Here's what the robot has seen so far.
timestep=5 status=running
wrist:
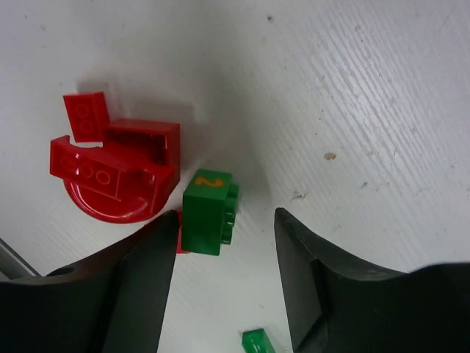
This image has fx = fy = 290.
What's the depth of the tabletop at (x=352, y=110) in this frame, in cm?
13.7cm
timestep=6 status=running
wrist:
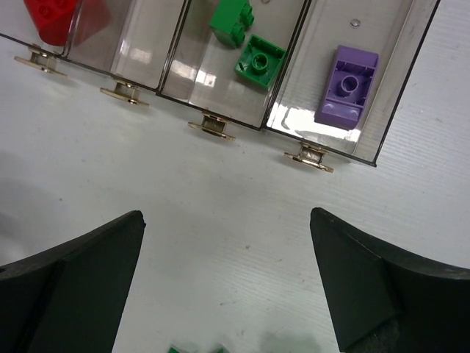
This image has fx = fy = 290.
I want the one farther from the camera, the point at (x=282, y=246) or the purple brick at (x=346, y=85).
the point at (x=282, y=246)
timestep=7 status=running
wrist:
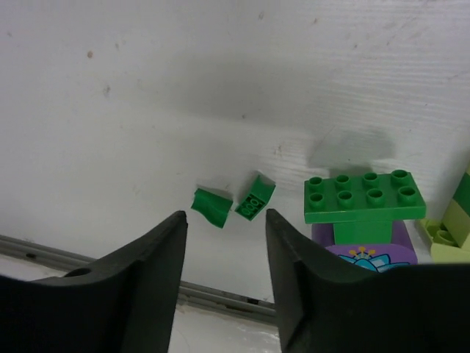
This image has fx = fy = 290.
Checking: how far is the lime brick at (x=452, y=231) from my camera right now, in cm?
18.7cm
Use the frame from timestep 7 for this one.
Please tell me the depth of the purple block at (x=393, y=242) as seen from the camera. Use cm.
17.2cm
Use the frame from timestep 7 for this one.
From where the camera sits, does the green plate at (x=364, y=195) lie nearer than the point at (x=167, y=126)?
yep
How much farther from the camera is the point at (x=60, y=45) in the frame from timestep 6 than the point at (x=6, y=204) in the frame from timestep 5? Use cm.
8.6cm
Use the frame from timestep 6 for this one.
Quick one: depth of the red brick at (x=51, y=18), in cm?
23.7cm
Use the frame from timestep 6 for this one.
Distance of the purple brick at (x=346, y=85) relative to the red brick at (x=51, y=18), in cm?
24.8cm
